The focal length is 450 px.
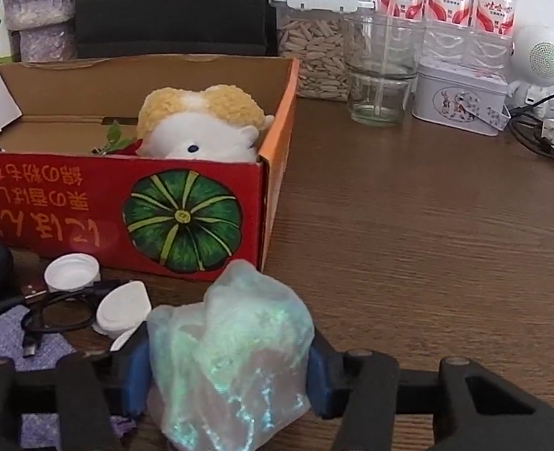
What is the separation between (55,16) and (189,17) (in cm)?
19.9

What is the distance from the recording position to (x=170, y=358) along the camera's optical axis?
0.354ft

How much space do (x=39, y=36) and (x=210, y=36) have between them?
0.259m

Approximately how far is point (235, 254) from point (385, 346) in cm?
8.5

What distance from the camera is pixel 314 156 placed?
377 mm

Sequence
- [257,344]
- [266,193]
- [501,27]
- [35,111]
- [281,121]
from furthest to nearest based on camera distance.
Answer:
[501,27] → [35,111] → [281,121] → [266,193] → [257,344]

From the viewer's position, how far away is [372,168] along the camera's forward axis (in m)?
0.363

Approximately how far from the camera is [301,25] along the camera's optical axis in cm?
46.9

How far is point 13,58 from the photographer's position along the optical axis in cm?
57.3

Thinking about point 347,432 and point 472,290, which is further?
point 472,290

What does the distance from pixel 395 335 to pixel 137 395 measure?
145 mm

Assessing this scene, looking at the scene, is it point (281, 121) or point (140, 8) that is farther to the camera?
point (140, 8)

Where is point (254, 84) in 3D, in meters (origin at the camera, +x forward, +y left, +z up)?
(0.392, 0.019, 0.128)

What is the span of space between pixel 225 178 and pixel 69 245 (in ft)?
0.337

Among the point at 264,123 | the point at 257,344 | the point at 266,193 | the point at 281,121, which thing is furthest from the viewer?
the point at 264,123

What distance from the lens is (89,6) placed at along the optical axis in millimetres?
490

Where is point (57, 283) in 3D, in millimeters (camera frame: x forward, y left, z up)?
(207, 111, -30)

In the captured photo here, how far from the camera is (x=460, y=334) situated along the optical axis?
0.686ft

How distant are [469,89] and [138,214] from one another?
1.287 feet

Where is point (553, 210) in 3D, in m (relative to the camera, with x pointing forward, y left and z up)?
(0.324, -0.234, 0.012)

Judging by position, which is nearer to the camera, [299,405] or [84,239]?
[299,405]

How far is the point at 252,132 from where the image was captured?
285mm

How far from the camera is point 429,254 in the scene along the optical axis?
0.266 m
